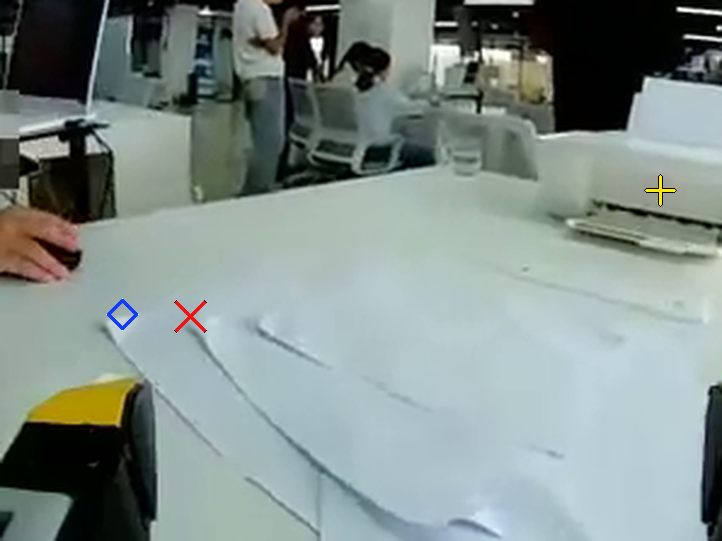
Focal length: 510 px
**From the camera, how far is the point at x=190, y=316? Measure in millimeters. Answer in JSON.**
{"estimate_mm": 466}

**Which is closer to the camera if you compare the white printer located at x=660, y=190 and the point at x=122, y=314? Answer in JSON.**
{"estimate": "point at x=122, y=314"}

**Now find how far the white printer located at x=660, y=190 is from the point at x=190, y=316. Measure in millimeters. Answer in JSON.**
{"estimate_mm": 721}

